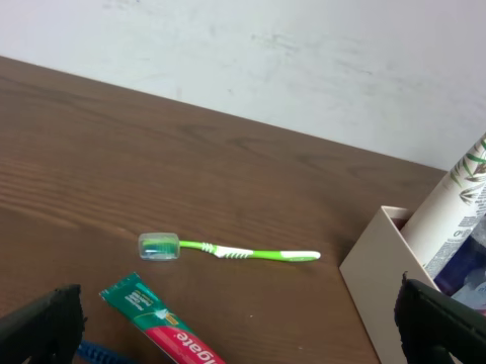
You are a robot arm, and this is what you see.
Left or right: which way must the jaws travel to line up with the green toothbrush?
left
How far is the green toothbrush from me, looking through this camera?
about 306mm
